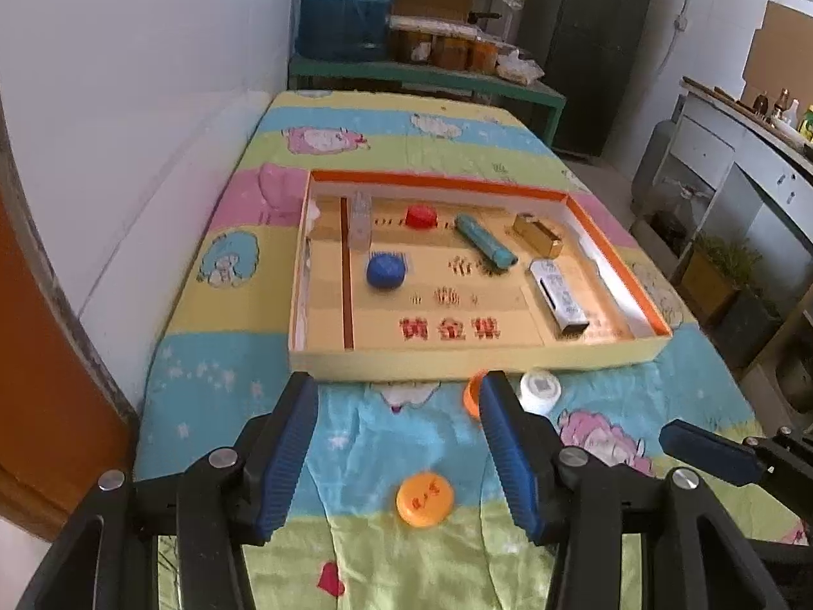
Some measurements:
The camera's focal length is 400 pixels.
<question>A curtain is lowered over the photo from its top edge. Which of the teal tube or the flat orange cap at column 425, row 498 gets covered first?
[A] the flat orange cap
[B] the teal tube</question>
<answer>B</answer>
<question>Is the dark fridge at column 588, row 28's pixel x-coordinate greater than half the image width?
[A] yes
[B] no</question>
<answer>A</answer>
